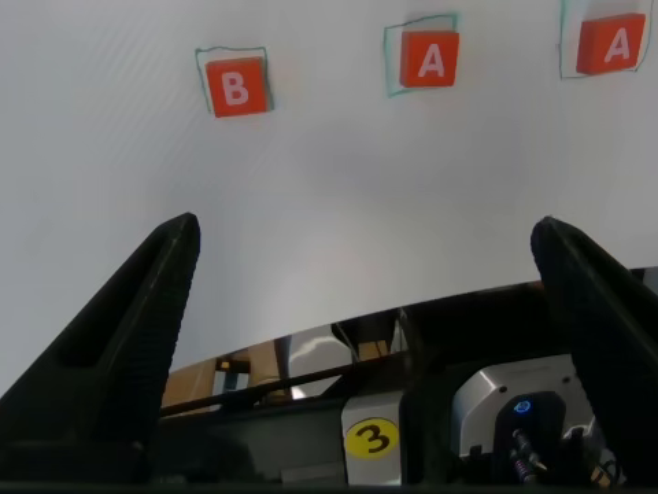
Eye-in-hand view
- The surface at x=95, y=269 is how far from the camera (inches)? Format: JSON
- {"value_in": 12.2}
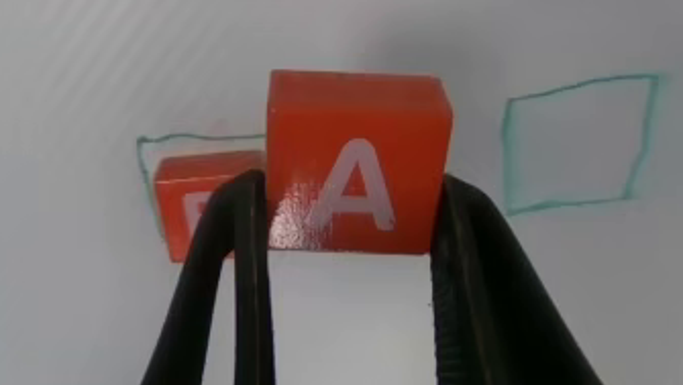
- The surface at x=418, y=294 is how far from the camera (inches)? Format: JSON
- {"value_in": 8.9}
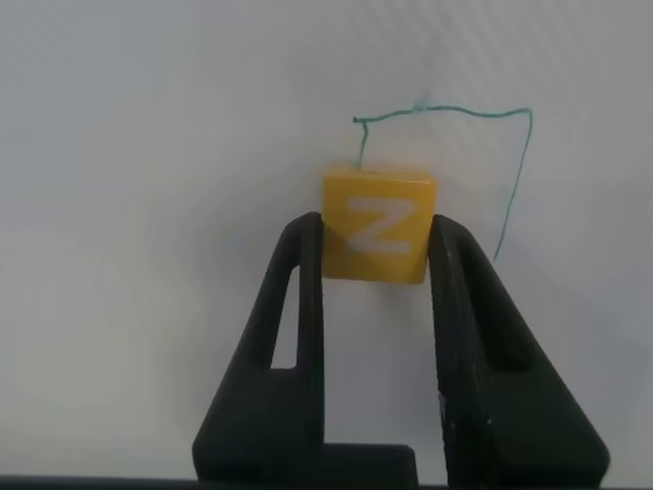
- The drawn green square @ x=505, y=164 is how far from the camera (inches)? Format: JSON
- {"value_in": 5.2}
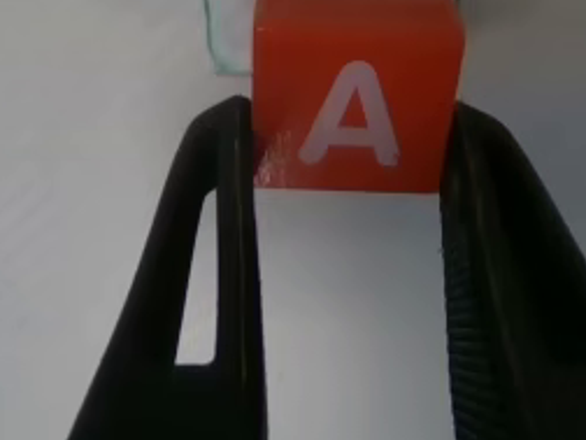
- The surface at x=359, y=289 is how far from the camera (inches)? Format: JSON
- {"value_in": 6.7}
